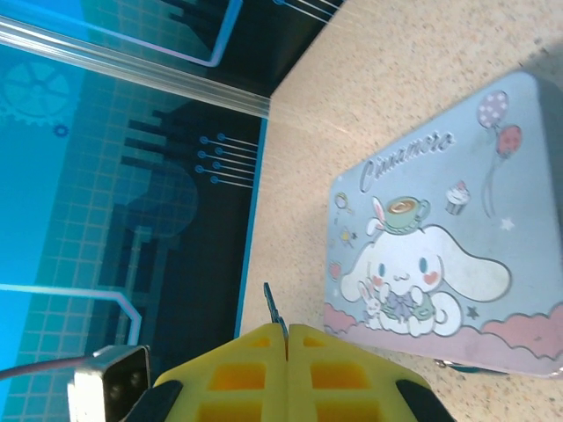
what depth is the spot at pixel (475, 395) at
A: 4.8 cm B: 22.1 cm C: 47.3 cm D: 10.3 cm
Answer:
B: 22.1 cm
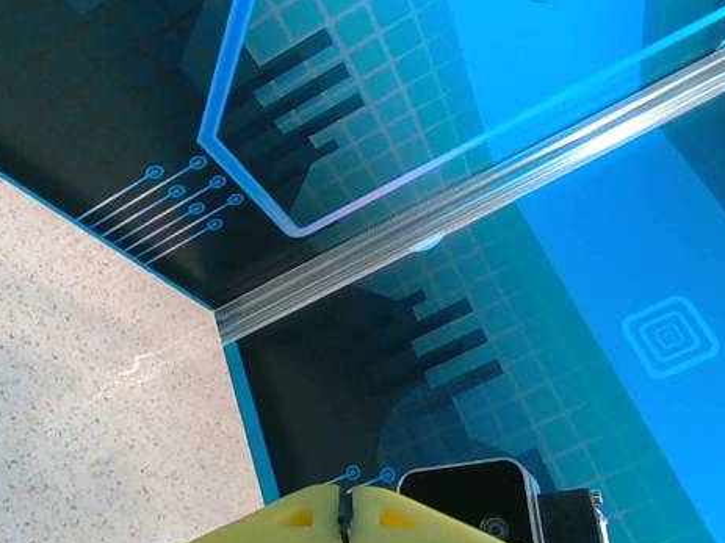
what depth is the spot at pixel (315, 391) at
A: 164.5 cm B: 77.5 cm C: 36.5 cm
Answer:
B: 77.5 cm
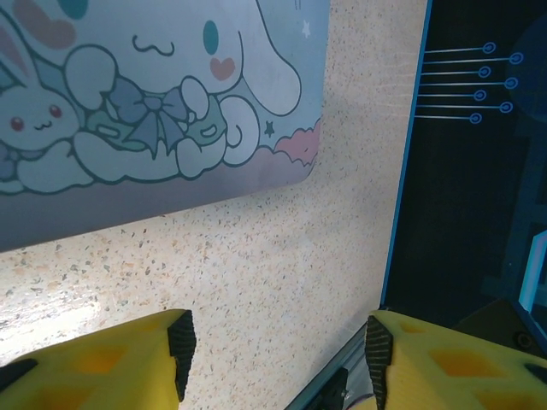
what depth is the spot at pixel (405, 66) at
A: 28.7 cm B: 78.9 cm C: 47.6 cm D: 17.3 cm
Answer:
C: 47.6 cm
